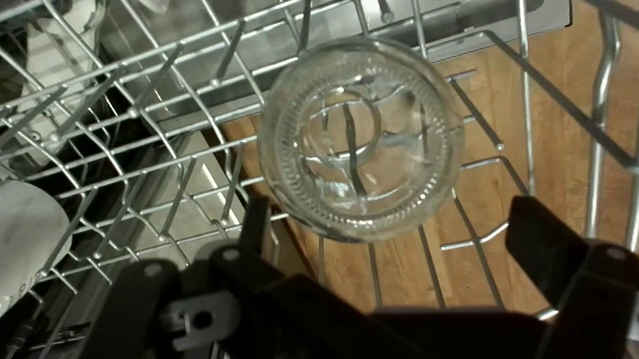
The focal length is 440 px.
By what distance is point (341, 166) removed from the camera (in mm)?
156

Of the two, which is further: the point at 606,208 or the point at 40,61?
the point at 606,208

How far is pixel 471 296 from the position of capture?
1.347 m

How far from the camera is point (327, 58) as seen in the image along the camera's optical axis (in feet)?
0.489

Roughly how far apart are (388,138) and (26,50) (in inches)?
11.58

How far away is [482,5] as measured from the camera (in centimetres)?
63.5

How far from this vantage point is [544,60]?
867 millimetres

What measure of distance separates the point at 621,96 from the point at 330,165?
98.5 centimetres

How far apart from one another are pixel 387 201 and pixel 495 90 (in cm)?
84.0

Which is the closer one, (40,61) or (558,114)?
(40,61)

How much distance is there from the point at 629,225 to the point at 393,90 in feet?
0.343

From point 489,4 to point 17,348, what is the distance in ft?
2.290

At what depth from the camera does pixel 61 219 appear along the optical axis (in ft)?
1.143

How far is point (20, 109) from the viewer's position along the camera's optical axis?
0.322 metres

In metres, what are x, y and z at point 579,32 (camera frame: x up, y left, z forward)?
(0.279, -0.490, 0.837)

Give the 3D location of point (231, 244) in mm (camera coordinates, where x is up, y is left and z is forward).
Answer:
(-18, 24, 118)

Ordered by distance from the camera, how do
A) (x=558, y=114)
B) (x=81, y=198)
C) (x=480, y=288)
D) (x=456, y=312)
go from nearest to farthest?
(x=456, y=312), (x=81, y=198), (x=558, y=114), (x=480, y=288)

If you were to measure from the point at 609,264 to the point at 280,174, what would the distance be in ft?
0.330

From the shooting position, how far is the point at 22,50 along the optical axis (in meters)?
0.310

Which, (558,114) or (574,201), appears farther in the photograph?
(574,201)

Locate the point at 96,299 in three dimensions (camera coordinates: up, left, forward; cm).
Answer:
(-11.5, 21.5, 42.0)

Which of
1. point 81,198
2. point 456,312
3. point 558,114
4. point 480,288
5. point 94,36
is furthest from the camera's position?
point 480,288

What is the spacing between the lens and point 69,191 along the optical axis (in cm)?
34.9
